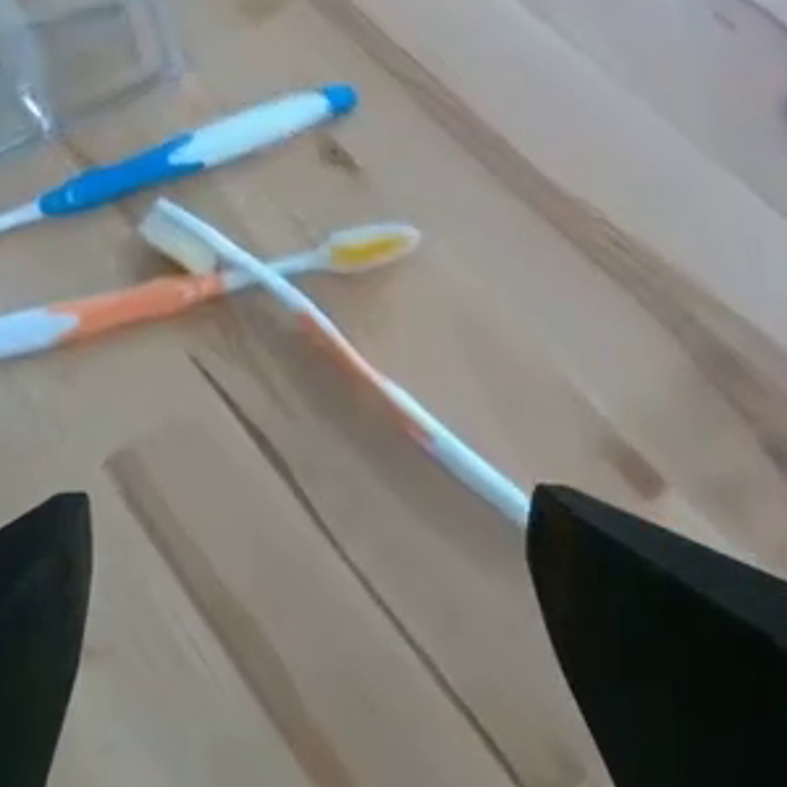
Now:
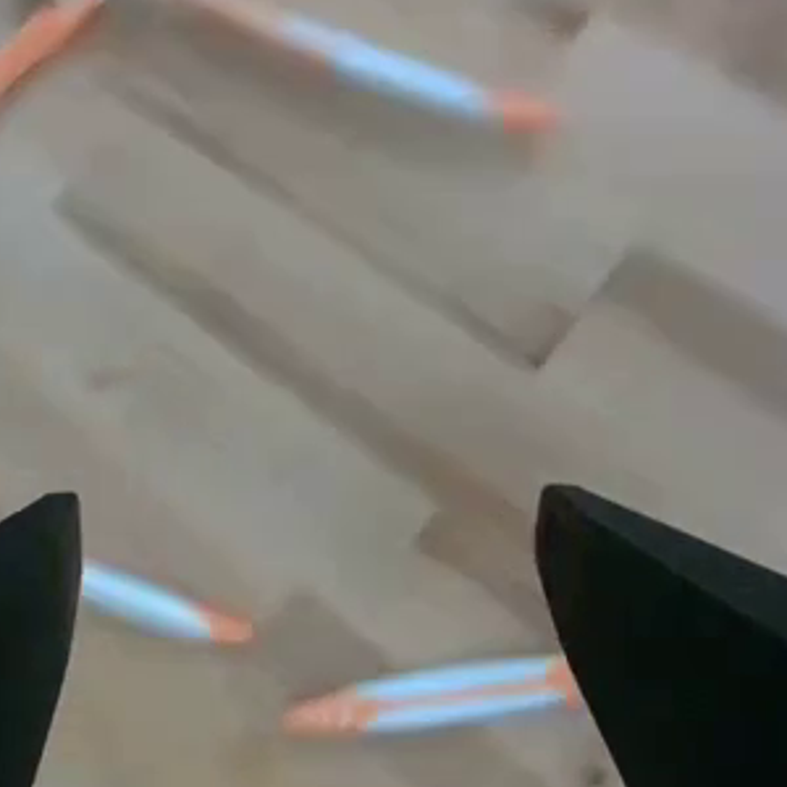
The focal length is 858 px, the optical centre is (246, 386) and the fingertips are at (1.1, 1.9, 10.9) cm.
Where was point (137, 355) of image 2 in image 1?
[134, 639]
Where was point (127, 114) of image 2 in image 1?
[215, 401]
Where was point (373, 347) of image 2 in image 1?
[379, 727]
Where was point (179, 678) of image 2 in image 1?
out of view
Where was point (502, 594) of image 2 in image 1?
out of view
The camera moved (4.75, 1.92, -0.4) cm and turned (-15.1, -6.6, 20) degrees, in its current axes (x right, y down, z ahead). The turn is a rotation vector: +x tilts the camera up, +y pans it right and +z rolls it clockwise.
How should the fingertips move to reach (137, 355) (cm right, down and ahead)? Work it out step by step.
Match in image 1: (134, 639)
Lens distortion: small
Corrected for the turn = (134, 639) rotated by (15.1, 6.6, -20) degrees = (285, 414)
Disparity in x = 285 − 137 = 148 px
Pixels from centre = 285 − 246 = 39 px
Depth = (focal length × move right − pixels from centre × move ahead) ÷ disparity = (858 × 4.75 − 39 × (-0.4)) ÷ 148 = (4075.5 − (-15.6)) ÷ 148 = 4091.1 ÷ 148 = 27.6 cm
Right of the camera = (x − centre x) × depth ÷ focal length = (137 − 246) × 27.6 ÷ 858 = -3.5 cm
Down from the camera = (y − centre y) × depth ÷ focal length = (355 − 386) × 27.6 ÷ 858 = -1.0 cm
From the fingertips = (right, down, depth) − fingertips = (-3.5, -1.0, 27.6) − (1.1, 1.9, 10.9) = (-4.6, -2.9, 16.7) cm
Between the fingers? no
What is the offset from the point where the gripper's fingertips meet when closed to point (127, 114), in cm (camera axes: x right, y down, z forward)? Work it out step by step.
Match in image 1: (215, 401)
Lens distortion: small
Corrected for the turn = (215, 401) rotated by (15.1, 6.6, -20) degrees = (280, 167)
Disparity in x = 280 − 127 = 153 px
Pixels from centre = 280 − 246 = 34 px
Depth = (focal length × move right − pixels from centre × move ahead) ÷ disparity = (858 × 4.75 − 34 × (-0.4)) ÷ 153 = (4075.5 − (-13.6)) ÷ 153 = 4089.1 ÷ 153 = 26.7 cm
Right of the camera = (x − centre x) × depth ÷ focal length = (127 − 246) × 26.7 ÷ 858 = -3.7 cm
Down from the camera = (y − centre y) × depth ÷ focal length = (114 − 386) × 26.7 ÷ 858 = -8.5 cm
From the fingertips = (right, down, depth) − fingertips = (-3.7, -8.5, 26.7) − (1.1, 1.9, 10.9) = (-4.8, -10.4, 15.8) cm
Between the fingers? no
